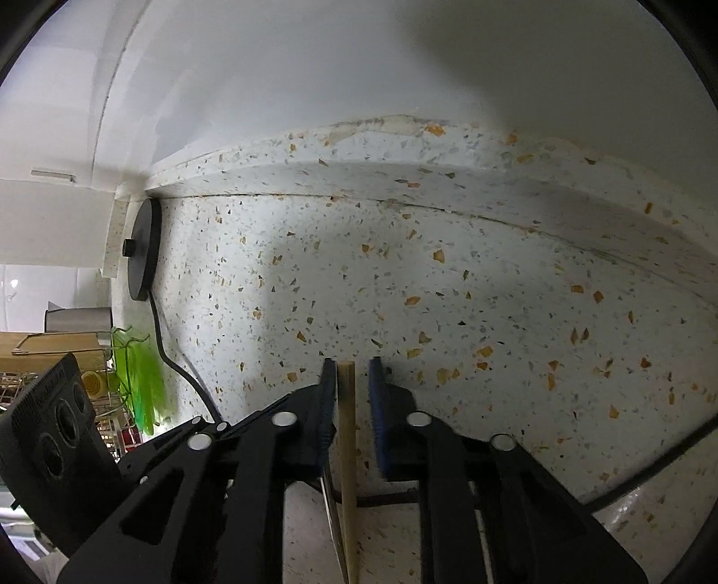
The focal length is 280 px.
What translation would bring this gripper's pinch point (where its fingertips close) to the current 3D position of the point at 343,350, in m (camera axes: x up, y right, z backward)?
(0.012, -0.007, -0.009)

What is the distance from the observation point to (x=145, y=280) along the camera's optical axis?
0.296 meters

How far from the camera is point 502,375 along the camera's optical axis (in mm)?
97

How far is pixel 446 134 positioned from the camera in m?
0.065

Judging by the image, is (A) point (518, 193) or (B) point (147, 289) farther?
(B) point (147, 289)

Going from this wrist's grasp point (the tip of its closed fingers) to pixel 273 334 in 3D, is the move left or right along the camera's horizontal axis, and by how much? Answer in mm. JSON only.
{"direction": "left", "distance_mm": 51}

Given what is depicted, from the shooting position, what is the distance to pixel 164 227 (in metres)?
0.289

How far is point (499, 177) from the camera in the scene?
63 mm

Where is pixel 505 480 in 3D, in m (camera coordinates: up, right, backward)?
(-0.046, 0.039, -0.052)

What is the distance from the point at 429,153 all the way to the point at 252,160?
0.281 feet

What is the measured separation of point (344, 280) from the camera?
0.453 ft

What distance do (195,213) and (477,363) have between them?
10.69 inches

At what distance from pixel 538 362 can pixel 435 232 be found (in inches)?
2.75

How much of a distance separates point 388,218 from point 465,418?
0.318ft

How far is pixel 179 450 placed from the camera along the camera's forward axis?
2.37 inches

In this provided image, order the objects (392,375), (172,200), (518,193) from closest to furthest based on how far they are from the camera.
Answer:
(518,193)
(392,375)
(172,200)

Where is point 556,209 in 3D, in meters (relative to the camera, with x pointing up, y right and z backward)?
(0.028, 0.062, -0.064)

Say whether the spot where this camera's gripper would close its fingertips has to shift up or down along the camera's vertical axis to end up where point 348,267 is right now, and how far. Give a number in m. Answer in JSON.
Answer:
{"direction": "up", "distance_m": 0.053}

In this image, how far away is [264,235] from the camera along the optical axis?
0.567ft

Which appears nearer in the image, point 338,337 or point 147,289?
point 338,337

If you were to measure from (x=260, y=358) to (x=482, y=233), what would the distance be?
0.149 metres

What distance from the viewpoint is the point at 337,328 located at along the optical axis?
0.461ft

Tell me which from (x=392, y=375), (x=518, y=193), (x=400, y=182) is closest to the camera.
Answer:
(x=518, y=193)

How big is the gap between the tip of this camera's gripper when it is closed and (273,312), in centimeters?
6.9

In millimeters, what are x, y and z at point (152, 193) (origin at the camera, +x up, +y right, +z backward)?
(138, -259, -267)

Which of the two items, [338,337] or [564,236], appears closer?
[564,236]

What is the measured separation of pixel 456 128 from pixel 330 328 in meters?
0.109
